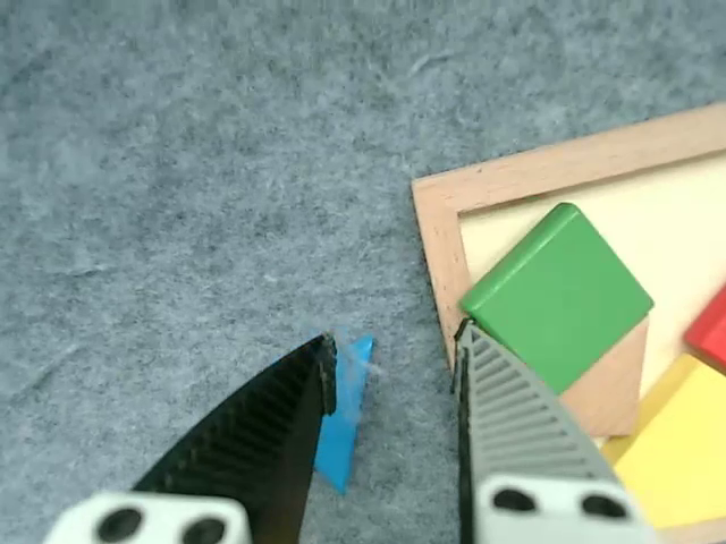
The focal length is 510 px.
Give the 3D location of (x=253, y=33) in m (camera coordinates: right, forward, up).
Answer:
(-0.026, 0.123, 0.057)

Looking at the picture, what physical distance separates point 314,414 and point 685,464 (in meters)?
0.10

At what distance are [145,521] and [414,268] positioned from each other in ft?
0.28

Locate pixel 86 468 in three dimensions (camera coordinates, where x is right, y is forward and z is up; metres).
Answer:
(-0.084, 0.156, -0.060)

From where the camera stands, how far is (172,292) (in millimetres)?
141

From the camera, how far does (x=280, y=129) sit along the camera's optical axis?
0.13 m

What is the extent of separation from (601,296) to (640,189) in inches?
1.12

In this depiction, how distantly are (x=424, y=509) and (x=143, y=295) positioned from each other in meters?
0.10

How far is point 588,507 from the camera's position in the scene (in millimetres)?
70

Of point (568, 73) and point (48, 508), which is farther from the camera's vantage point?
point (48, 508)

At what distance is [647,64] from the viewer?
0.400 feet

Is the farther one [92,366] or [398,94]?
[92,366]

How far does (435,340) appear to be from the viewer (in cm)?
14.2

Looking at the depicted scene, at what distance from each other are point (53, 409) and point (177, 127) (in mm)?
92

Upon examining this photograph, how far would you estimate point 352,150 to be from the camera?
0.13 metres

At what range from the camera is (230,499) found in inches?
3.13

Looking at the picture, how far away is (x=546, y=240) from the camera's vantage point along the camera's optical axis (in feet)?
0.40

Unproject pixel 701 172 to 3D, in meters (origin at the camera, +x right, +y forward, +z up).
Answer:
(0.083, 0.126, 0.024)

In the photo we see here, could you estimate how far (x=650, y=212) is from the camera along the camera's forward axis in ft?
0.42

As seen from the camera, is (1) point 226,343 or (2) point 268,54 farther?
(1) point 226,343

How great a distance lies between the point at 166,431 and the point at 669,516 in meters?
0.15
